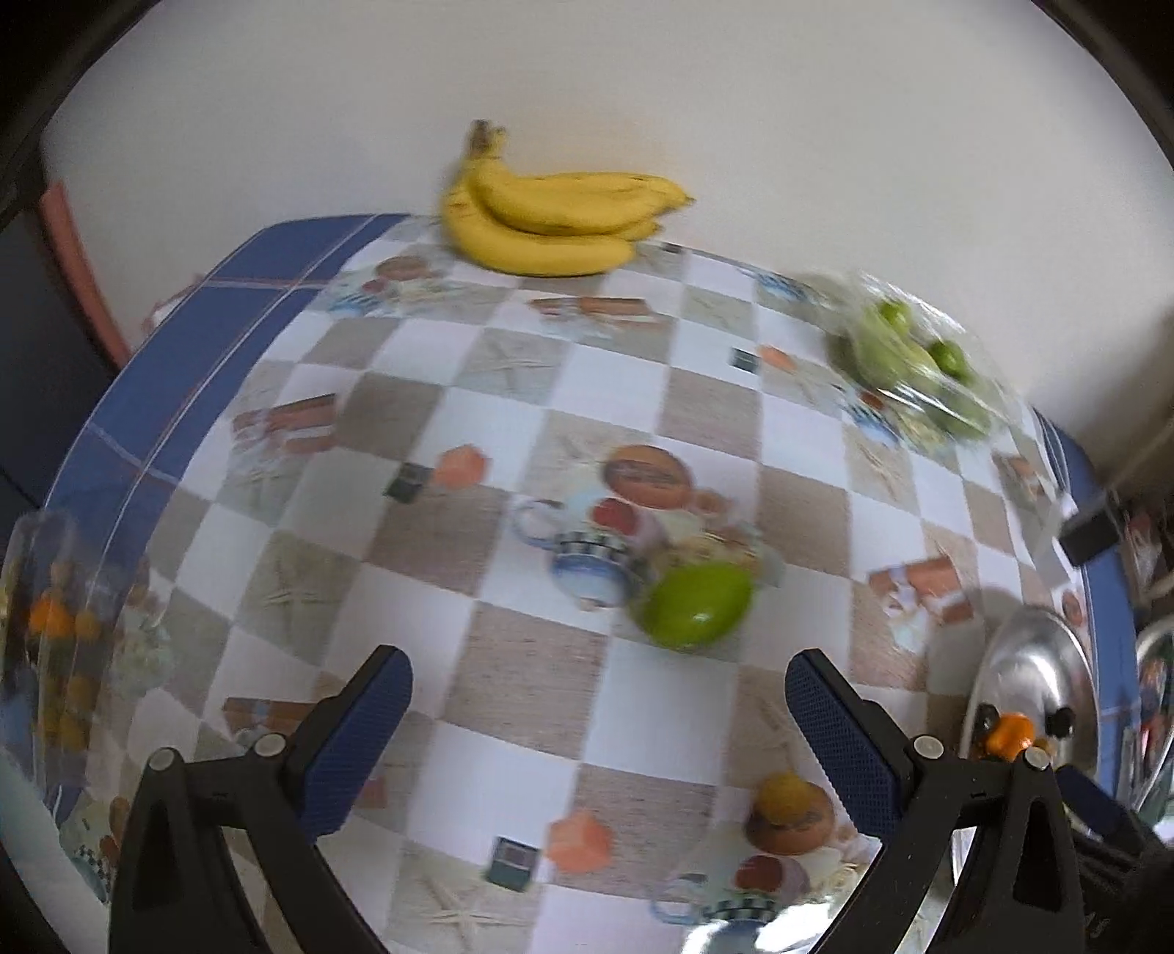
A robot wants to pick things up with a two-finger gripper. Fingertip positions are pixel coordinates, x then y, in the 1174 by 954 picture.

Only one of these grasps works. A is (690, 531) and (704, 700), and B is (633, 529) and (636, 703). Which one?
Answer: A

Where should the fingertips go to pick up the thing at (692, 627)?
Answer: [[679, 557], [708, 671]]

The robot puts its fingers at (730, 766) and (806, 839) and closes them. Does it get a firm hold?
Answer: Yes

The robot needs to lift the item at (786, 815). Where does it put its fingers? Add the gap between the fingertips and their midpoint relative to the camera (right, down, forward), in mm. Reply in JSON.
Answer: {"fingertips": [[761, 842], [791, 750]], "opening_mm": 47, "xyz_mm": [84, 130, 167]}

